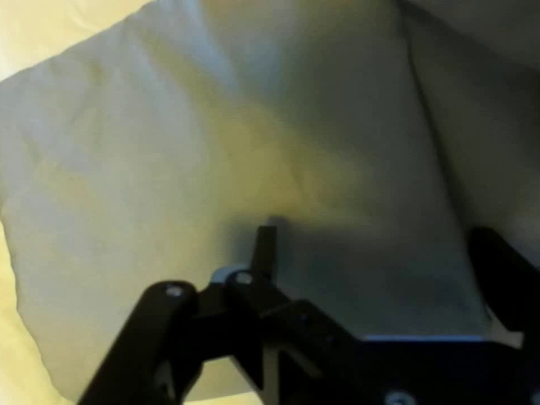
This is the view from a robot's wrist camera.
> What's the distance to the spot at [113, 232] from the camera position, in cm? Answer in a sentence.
The range from the camera to the spot at [113, 232] is 21.4 centimetres.
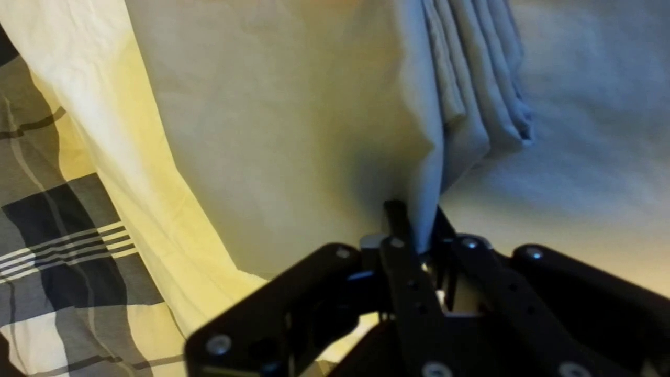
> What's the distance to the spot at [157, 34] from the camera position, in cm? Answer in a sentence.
The range from the camera to the spot at [157, 34] is 22.7 centimetres.
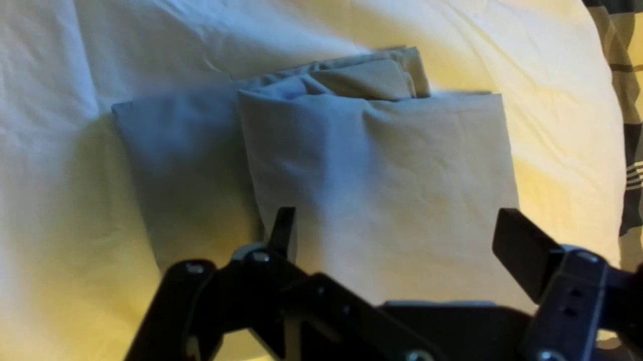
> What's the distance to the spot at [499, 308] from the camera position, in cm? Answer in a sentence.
The range from the camera to the spot at [499, 308] is 9.5 centimetres.
